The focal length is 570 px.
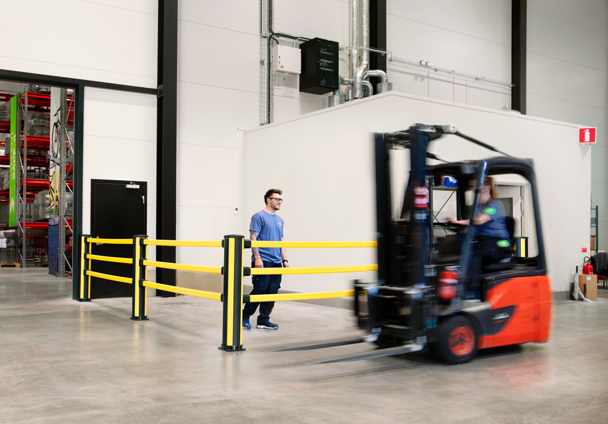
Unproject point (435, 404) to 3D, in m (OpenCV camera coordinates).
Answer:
(0.94, 1.38, 4.09)

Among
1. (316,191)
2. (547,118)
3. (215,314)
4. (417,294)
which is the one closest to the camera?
(417,294)

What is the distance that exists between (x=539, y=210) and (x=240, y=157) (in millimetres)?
7327

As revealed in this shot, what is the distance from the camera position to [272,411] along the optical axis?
3869 millimetres

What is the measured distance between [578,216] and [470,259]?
7.51 meters

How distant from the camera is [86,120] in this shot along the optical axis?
34.1 ft

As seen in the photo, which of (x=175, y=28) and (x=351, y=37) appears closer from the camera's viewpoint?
(x=175, y=28)

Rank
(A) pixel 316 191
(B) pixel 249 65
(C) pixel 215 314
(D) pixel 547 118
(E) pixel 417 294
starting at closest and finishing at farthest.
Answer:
(E) pixel 417 294
(C) pixel 215 314
(A) pixel 316 191
(B) pixel 249 65
(D) pixel 547 118

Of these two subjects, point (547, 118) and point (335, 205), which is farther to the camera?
point (547, 118)

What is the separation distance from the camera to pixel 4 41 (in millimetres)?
9633

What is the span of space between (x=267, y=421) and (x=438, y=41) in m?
13.1

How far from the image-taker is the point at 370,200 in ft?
30.2

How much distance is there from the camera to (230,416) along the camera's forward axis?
12.4ft

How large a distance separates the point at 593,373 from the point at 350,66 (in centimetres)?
983

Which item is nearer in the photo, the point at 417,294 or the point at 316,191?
the point at 417,294

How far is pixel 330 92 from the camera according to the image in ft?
43.3

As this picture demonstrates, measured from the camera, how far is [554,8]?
55.4 feet

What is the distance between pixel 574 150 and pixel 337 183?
5369 millimetres

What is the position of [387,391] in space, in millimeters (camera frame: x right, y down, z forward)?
(646, 1388, 4426)

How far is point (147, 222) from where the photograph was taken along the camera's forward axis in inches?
434

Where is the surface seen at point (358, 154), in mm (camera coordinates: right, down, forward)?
(892, -941, 9398)

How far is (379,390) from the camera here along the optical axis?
444 centimetres

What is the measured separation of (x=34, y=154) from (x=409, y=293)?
19145mm
